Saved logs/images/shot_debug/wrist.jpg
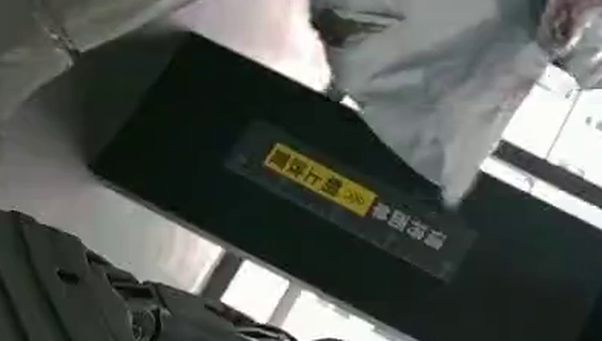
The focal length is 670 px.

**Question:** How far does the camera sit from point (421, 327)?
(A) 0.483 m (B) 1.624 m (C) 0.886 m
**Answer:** (A) 0.483 m

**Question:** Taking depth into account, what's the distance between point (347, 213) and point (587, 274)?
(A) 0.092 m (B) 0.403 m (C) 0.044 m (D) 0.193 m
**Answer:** (D) 0.193 m

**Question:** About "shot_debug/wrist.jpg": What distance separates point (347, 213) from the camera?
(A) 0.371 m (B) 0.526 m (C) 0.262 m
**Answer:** (B) 0.526 m

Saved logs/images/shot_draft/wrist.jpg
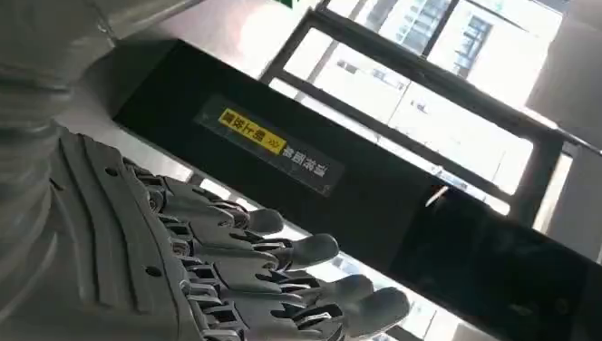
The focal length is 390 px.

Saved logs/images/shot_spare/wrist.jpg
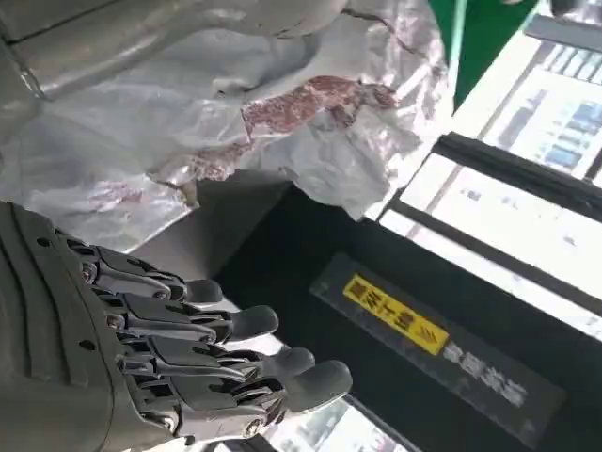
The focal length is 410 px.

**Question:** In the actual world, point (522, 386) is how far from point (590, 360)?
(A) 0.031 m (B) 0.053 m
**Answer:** (B) 0.053 m

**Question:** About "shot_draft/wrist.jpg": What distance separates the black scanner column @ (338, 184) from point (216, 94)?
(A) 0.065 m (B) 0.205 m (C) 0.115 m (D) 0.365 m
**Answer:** (B) 0.205 m

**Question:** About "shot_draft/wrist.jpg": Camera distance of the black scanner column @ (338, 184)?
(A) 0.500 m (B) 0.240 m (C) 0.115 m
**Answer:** (A) 0.500 m

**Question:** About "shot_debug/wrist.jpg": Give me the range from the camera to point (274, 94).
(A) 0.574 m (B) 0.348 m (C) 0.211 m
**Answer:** (A) 0.574 m

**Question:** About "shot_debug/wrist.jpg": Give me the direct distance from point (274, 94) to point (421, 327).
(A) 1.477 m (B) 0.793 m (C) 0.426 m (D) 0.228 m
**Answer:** (D) 0.228 m

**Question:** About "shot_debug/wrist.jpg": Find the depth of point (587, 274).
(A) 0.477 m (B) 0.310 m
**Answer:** (A) 0.477 m

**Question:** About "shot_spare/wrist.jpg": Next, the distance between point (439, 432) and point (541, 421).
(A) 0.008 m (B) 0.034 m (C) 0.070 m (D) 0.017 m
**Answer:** (C) 0.070 m

